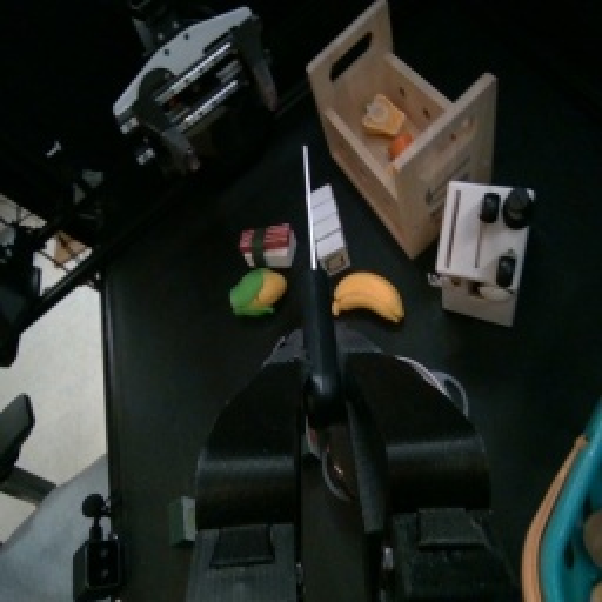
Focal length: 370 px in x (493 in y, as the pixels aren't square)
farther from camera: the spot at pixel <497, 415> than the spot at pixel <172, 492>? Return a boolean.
false
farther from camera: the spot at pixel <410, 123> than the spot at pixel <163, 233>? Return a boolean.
false
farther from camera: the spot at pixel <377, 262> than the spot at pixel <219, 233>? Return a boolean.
false
